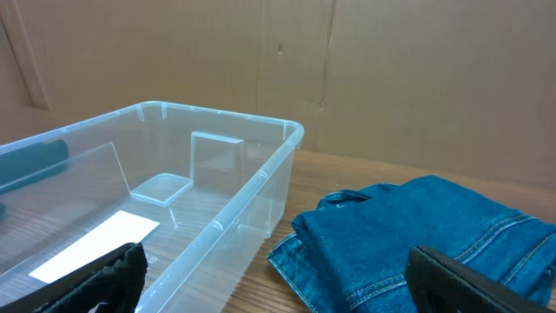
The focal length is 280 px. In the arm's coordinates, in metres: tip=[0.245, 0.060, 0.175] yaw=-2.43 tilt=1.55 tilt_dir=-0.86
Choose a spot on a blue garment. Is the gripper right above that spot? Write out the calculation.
Blue garment: pixel (339, 261)
Going straight down, the gripper lands: below the image
Gap right in the image ≈ 0.061 m
Gap up in the image ≈ 0.115 m
Image right, in the arm's axes = (cos(yaw), sin(yaw)) = (cos(-2.43), sin(-2.43)) = (-0.757, -0.653)
Image up, in the arm's axes = (-sin(yaw), cos(yaw)) = (0.653, -0.757)
Move = gap right · image right + gap up · image up = 0.061 · (-0.757, -0.653) + 0.115 · (0.653, -0.757) = (0.029, -0.127) m
Target = tip + move = (0.245, 0.060) + (0.029, -0.127) = (0.274, -0.067) m
Length of the move = √(0.029² + (-0.127)²) = 0.130 m
Lined up (within 0.02 m)? 0.130 ≥ 0.02, so no
